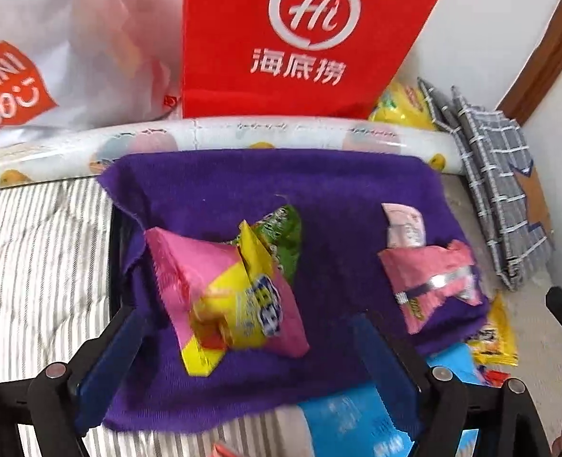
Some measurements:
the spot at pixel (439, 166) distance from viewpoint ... 353 mm
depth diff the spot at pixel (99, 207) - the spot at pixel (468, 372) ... 52 mm
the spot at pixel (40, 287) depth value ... 179 mm
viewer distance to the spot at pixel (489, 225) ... 330 mm
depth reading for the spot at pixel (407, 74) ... 424 mm
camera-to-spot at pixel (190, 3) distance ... 179 mm
